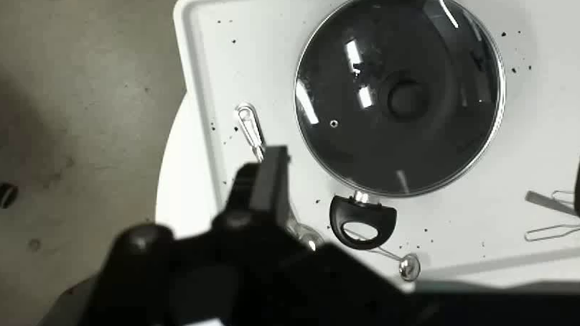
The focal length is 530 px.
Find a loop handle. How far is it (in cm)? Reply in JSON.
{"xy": [366, 213], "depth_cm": 65.9}
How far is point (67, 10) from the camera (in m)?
1.481
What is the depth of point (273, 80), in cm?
72.9
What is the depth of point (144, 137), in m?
1.543
